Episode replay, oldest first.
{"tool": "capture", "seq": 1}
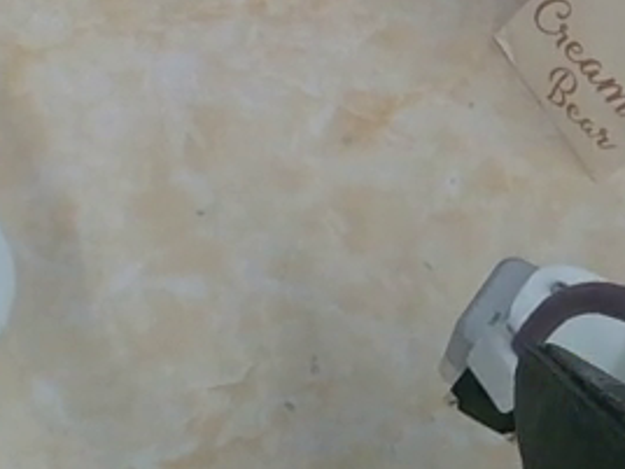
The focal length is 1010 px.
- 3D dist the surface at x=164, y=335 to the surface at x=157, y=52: 16 centimeters.
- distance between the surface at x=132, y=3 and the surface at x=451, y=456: 30 centimeters.
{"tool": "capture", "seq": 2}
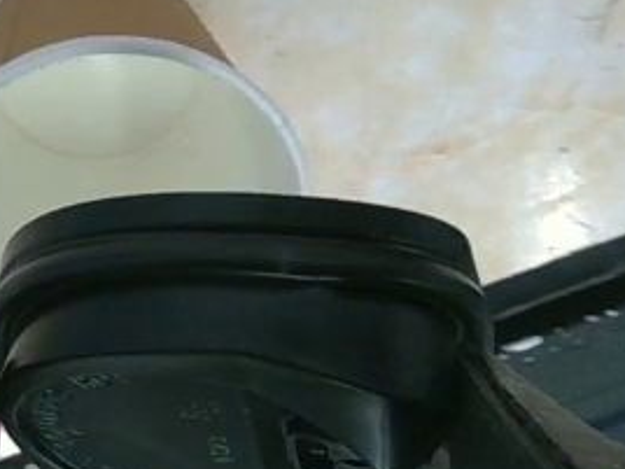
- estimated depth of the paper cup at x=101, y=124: 31 centimeters.
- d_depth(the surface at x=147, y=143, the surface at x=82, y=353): 19 centimeters.
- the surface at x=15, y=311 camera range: 13 centimeters.
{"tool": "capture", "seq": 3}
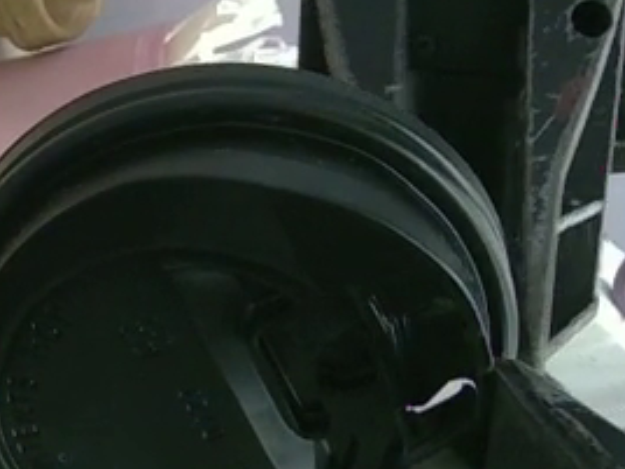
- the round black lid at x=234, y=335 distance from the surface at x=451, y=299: 3 centimeters.
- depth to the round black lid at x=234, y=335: 13 centimeters.
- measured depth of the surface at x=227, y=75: 14 centimeters.
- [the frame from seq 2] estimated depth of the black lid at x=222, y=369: 13 centimeters.
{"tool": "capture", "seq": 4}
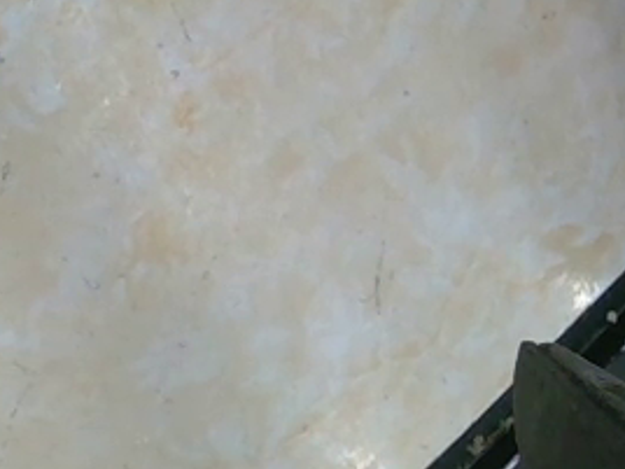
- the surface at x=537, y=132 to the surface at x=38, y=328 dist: 25 centimeters.
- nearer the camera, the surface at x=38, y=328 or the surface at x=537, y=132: The surface at x=38, y=328.
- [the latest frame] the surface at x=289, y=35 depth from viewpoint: 40 centimeters.
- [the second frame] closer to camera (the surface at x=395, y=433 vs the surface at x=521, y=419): The surface at x=521, y=419.
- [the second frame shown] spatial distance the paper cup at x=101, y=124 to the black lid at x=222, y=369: 19 centimeters.
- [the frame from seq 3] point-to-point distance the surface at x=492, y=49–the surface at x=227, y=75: 11 centimeters.
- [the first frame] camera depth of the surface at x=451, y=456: 53 centimeters.
